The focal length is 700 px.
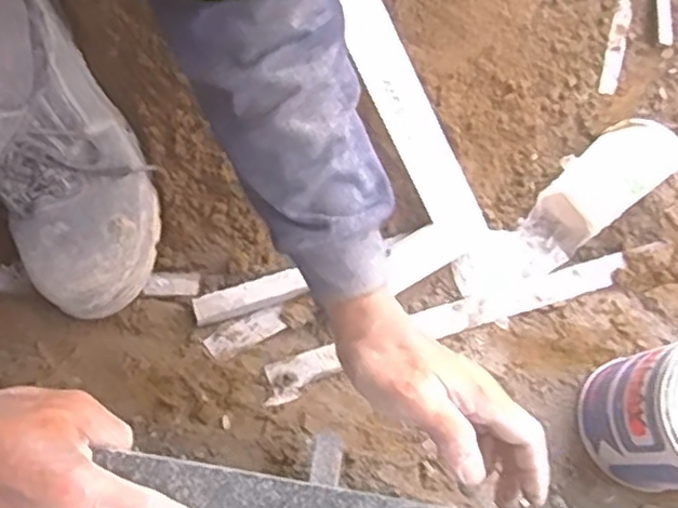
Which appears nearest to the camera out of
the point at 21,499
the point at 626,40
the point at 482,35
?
the point at 21,499

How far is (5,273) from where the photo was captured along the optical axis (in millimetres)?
595

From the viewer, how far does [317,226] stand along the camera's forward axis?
0.399 m

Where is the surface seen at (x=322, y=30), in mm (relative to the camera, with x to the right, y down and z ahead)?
(-9, -121, 384)

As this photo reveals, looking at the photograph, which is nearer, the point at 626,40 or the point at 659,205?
the point at 659,205

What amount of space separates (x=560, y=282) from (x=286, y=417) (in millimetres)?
265

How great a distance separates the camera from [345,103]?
0.401m

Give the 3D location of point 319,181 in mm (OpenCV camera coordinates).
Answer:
(-12, -41, 399)

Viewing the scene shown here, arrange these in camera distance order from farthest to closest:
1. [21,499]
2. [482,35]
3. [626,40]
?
[626,40], [482,35], [21,499]

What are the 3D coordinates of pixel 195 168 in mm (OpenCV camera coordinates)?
(-118, -70, 565)

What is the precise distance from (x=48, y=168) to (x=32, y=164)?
0.035ft

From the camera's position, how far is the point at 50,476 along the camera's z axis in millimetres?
344

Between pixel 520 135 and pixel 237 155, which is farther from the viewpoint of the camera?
pixel 520 135

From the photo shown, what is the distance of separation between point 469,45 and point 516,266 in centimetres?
19.1

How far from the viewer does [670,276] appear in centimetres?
61.0

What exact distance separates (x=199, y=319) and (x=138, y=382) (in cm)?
6.7

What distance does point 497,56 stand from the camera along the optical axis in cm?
62.6

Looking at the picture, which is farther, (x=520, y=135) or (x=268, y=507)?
(x=520, y=135)

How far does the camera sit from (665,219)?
24.77 inches

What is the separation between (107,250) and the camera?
1.699ft

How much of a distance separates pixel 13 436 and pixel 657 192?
55.5cm

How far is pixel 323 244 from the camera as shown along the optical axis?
15.74 inches

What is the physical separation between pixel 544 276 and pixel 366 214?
10.73 inches
